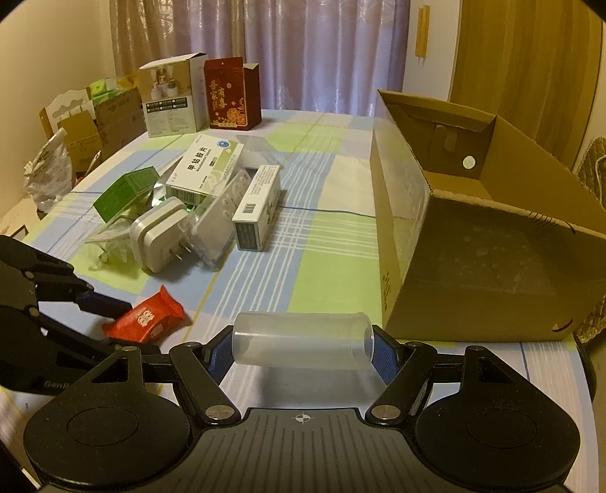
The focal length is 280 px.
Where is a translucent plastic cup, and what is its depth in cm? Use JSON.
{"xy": [320, 341], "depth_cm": 12.4}
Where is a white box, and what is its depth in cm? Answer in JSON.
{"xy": [253, 214], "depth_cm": 27.3}
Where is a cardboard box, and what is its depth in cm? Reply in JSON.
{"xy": [493, 248], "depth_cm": 14.1}
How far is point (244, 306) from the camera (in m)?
0.240
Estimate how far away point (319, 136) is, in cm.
53.4
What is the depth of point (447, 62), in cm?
54.9
